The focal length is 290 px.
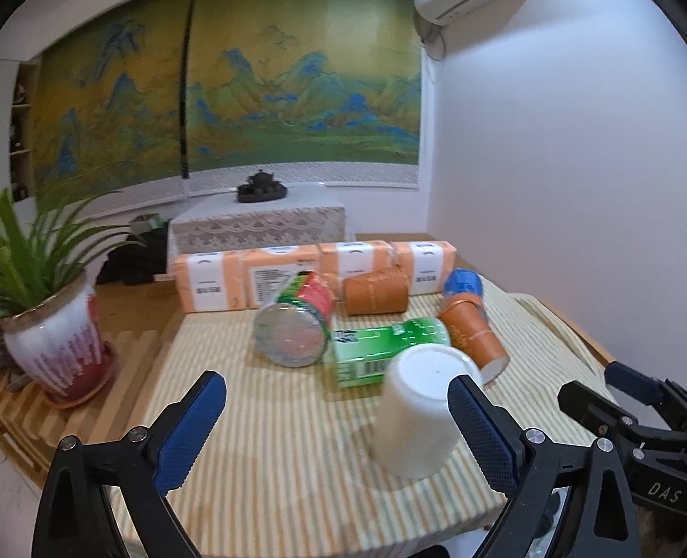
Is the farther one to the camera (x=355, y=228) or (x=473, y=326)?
(x=355, y=228)

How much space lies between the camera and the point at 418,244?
455 millimetres

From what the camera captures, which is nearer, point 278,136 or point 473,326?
point 473,326

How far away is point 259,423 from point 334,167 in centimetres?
166.7

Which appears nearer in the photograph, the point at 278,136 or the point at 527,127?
the point at 527,127

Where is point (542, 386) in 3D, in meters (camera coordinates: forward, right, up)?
(0.268, 0.245, -0.129)

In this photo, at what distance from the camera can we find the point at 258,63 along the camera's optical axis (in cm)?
129.3

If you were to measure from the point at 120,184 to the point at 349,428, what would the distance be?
2033 millimetres

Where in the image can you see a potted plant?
[53, 328]

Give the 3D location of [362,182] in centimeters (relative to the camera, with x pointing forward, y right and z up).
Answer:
(175.4, 12.6, 61.8)

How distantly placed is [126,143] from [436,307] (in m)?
1.996

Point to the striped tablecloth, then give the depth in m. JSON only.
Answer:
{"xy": [280, 443], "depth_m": 0.219}

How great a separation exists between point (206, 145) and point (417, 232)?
5.002 ft

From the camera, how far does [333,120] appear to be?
154.7 cm

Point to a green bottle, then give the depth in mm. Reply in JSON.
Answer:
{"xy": [382, 344], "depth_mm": 268}

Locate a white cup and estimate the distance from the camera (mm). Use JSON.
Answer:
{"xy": [421, 409], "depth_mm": 157}

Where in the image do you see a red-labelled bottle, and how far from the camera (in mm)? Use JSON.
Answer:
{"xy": [296, 321], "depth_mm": 284}

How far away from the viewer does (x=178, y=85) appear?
4.027 ft

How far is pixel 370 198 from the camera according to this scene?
1808 millimetres

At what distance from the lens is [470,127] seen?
4.185ft

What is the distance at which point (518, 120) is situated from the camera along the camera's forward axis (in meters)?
0.935

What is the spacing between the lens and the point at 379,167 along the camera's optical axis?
1.727 metres
